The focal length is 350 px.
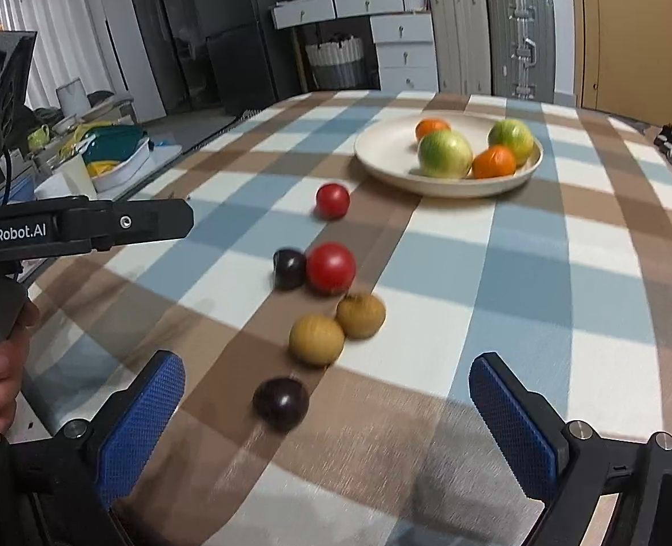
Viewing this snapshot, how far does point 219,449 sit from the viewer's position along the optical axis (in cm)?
15.6

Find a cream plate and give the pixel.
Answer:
(382, 160)

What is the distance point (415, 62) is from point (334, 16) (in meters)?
0.535

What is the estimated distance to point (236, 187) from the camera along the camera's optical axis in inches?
14.68

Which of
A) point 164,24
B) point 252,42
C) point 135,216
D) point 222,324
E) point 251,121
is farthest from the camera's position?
point 164,24

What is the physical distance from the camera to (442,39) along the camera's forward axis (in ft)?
4.841

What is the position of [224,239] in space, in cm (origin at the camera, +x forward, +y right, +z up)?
(29.7, -9.8, 2.9)

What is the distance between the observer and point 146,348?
0.697ft

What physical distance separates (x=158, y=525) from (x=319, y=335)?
13.3 centimetres

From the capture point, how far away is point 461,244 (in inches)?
9.71

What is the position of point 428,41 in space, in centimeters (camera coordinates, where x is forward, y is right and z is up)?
(151.7, 49.9, 121.5)

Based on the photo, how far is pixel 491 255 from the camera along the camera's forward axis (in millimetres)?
233

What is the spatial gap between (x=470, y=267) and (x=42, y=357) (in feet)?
1.138

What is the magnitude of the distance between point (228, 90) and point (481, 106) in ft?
7.391

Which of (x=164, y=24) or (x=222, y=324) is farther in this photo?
(x=164, y=24)

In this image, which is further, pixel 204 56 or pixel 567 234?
pixel 204 56

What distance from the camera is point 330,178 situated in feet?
1.166

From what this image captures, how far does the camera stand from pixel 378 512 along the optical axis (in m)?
0.125
